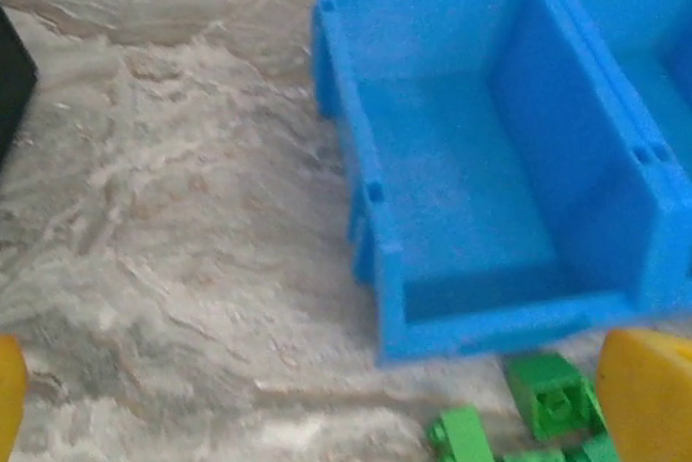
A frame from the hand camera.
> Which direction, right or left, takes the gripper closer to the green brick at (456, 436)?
Right.
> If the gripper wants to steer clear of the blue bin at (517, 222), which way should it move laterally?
Left.
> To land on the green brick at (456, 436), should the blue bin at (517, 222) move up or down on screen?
Down.
